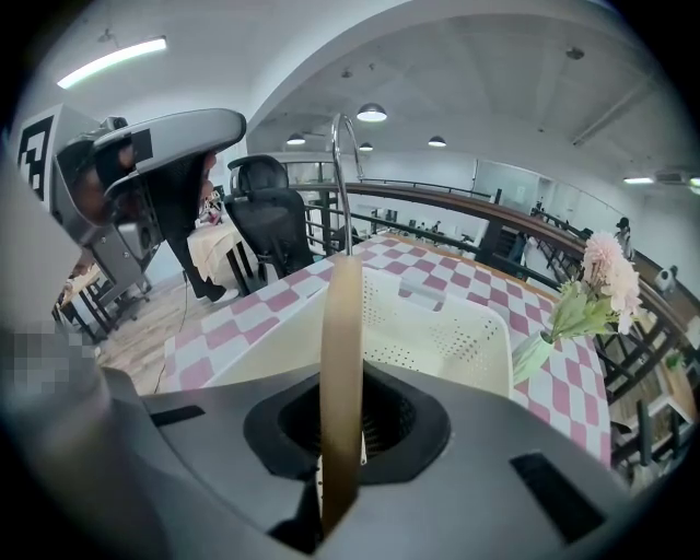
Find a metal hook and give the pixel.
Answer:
[337, 158]

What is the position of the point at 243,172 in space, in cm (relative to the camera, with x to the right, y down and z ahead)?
(-42.6, -42.4, 52.3)

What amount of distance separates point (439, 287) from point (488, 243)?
45.1cm

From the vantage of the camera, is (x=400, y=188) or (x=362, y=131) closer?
(x=400, y=188)

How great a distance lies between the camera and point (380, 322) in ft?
1.014

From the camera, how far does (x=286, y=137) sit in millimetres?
4004

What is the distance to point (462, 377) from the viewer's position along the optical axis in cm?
21.2

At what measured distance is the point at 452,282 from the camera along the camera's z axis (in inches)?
19.31

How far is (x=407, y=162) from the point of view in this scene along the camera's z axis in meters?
5.182

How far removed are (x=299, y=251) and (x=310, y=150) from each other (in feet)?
18.670

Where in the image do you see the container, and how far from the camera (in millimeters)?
(438, 327), 244 millimeters

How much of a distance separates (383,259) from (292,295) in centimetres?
35.3

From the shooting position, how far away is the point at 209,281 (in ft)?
4.640

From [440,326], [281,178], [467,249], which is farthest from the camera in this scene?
[467,249]

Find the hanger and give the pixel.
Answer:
(341, 327)

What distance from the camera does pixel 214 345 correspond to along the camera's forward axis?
0.299 meters

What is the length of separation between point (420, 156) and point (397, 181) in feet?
4.125

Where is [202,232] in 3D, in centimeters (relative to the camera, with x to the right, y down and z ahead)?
(-126.1, -39.7, 110.9)

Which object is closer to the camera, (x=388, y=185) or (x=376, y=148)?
(x=388, y=185)

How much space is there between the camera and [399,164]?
211.77 inches
